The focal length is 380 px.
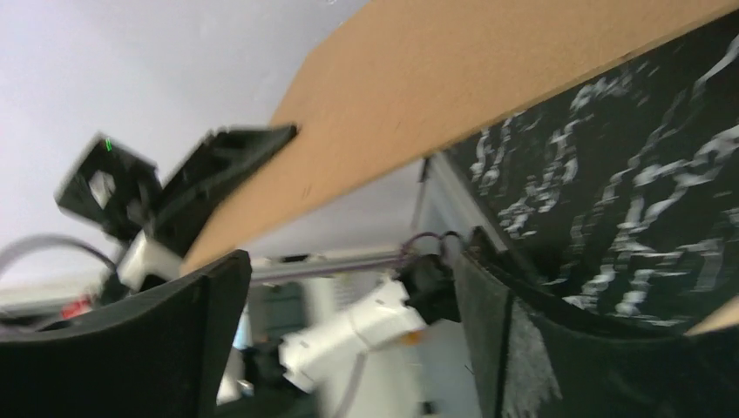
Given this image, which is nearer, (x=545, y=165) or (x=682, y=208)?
(x=682, y=208)

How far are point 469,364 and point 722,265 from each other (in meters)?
0.463

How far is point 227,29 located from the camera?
52.9cm

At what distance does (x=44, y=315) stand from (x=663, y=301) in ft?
3.455

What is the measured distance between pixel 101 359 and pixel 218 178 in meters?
0.211

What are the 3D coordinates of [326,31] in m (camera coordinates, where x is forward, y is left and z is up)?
(0.559, 0.065, 0.270)

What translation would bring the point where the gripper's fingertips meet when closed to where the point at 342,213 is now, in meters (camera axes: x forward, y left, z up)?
(0.669, 0.051, 0.016)

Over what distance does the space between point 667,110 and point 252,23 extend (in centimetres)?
50.2

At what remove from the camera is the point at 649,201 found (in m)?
0.319

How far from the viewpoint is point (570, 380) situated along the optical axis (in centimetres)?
6.8

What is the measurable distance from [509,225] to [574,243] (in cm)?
11.8

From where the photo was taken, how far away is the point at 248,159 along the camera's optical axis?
0.853 feet

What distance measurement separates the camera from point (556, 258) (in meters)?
0.434

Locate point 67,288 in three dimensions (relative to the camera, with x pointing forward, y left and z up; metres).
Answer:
(0.798, 0.647, -0.162)

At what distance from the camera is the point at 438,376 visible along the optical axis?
0.809m

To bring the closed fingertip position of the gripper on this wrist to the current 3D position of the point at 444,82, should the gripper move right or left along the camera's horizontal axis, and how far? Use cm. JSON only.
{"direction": "right", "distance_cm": 3.8}

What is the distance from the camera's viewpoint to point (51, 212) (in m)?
0.661

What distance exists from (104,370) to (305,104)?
25.5 centimetres

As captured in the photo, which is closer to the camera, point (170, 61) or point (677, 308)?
point (677, 308)

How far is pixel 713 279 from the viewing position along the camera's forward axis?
0.276 m

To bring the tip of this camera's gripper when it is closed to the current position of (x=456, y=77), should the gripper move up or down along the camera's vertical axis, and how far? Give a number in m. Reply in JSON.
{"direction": "up", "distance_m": 0.071}

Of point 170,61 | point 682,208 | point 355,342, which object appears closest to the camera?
point 682,208

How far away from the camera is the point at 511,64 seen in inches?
5.09

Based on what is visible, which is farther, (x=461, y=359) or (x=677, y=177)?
(x=461, y=359)

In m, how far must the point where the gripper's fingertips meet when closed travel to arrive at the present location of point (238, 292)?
0.043

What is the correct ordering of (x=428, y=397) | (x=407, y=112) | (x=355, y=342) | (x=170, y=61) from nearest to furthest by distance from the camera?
(x=407, y=112)
(x=355, y=342)
(x=170, y=61)
(x=428, y=397)

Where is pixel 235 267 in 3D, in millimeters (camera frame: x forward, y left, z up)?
(134, 48, -20)
